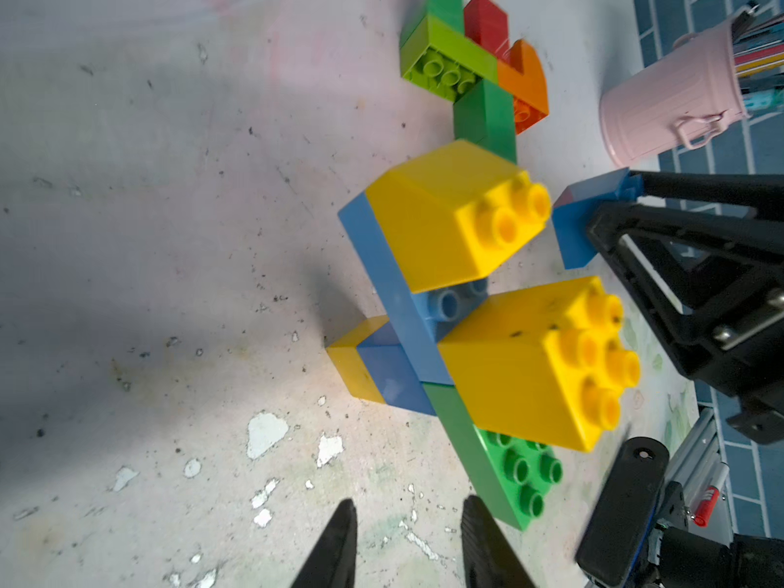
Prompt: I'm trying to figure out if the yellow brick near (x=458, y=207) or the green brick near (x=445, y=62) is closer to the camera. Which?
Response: yellow brick

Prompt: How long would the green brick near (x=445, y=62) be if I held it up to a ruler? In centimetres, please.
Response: 5.4

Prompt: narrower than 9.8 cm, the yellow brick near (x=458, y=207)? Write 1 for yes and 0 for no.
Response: 1

